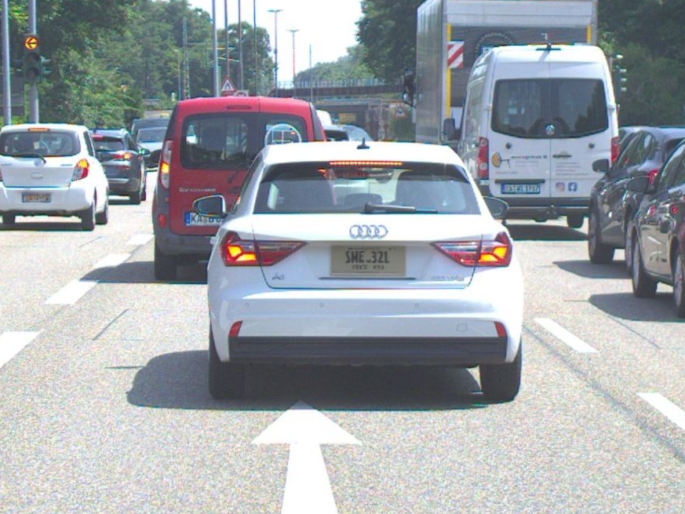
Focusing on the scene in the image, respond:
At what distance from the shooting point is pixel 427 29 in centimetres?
4453

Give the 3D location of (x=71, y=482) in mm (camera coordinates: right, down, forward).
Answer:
(-1135, 935, 11261)

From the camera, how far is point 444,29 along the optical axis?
146ft

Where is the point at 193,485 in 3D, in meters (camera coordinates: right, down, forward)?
(-0.63, 0.95, 11.35)

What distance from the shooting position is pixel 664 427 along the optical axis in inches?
531

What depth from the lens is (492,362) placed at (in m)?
14.2

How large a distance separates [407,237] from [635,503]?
3586mm

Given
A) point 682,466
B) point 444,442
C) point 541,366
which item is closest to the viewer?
point 682,466

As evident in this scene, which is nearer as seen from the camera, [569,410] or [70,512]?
[70,512]

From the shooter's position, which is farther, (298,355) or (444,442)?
(298,355)

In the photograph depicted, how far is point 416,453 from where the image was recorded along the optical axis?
12.4 meters

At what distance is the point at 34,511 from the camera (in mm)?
10580

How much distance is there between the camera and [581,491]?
36.8 feet

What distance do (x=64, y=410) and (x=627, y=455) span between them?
126 inches

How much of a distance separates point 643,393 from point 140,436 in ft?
11.5

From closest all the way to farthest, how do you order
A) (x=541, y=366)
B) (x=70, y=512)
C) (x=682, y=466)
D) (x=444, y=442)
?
(x=70, y=512), (x=682, y=466), (x=444, y=442), (x=541, y=366)

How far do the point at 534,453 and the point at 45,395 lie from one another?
341cm

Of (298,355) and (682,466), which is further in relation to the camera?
(298,355)

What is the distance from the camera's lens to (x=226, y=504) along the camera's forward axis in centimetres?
1078

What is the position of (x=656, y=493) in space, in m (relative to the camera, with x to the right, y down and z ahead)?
(1.29, 0.97, 11.16)

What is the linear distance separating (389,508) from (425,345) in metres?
3.60

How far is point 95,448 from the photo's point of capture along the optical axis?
1246 cm

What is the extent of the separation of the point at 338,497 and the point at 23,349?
7.04 meters
